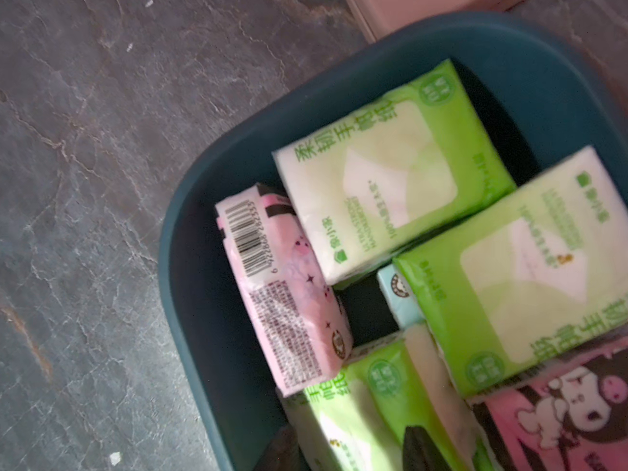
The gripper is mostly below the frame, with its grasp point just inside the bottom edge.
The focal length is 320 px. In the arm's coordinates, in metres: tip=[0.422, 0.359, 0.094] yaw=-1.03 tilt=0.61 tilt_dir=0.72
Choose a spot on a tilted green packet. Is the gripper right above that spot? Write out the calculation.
Tilted green packet: pixel (349, 431)
Spot straight below the gripper: (356, 418)
Error right in the picture ≈ -0.003 m
Error up in the picture ≈ -0.007 m
Picture right, in the arm's axes = (cos(yaw), sin(yaw)) = (cos(-1.03), sin(-1.03)) = (0.515, -0.857)
Picture up, in the arm's axes = (-sin(yaw), cos(yaw)) = (0.857, 0.515)
Move = error right × picture right + error up × picture up = -0.003 × (0.515, -0.857) + (-0.007) × (0.857, 0.515) = (-0.008, -0.001) m
Target = tip + move = (0.422, 0.359) + (-0.008, -0.001) = (0.414, 0.358) m
Length of the move = √((-0.008)² + (-0.001)²) = 0.008 m
Lined up (within 0.02 m)? 0.008 < 0.02, so yes
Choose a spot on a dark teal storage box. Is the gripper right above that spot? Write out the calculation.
Dark teal storage box: pixel (190, 205)
Spot straight below the gripper: (356, 418)
Error right in the picture ≈ -0.060 m
Error up in the picture ≈ 0.072 m
Picture right, in the arm's axes = (cos(yaw), sin(yaw)) = (cos(-1.03), sin(-1.03)) = (0.515, -0.857)
Picture up, in the arm's axes = (-sin(yaw), cos(yaw)) = (0.857, 0.515)
Move = error right × picture right + error up × picture up = -0.060 × (0.515, -0.857) + 0.072 × (0.857, 0.515) = (0.031, 0.088) m
Target = tip + move = (0.422, 0.359) + (0.031, 0.088) = (0.453, 0.447) m
Length of the move = √(0.031² + 0.088²) = 0.093 m
Lined up (within 0.02 m)? 0.093 ≥ 0.02, so no
